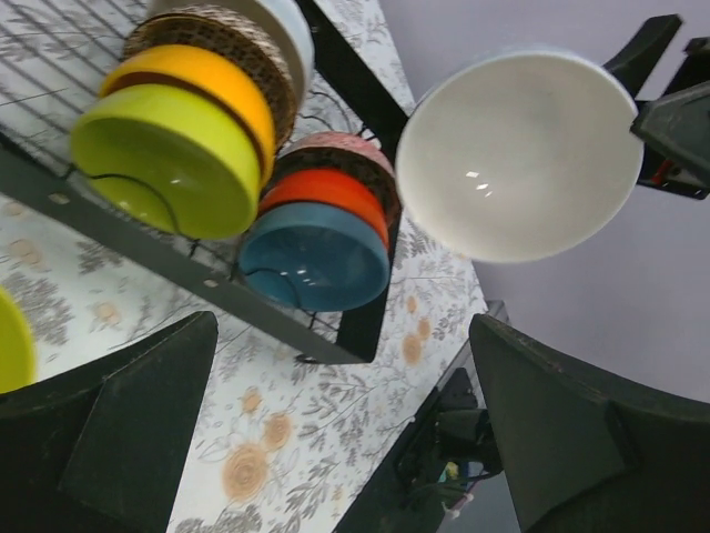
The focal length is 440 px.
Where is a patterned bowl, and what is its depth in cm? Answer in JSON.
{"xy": [215, 28], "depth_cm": 25.0}
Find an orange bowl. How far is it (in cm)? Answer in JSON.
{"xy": [324, 185], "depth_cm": 31.5}
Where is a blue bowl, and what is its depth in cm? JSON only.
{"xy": [308, 255], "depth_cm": 35.9}
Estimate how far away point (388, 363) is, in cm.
49.8
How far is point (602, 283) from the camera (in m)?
0.647
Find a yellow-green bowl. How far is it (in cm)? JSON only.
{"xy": [156, 147], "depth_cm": 26.5}
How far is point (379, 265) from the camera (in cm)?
33.0
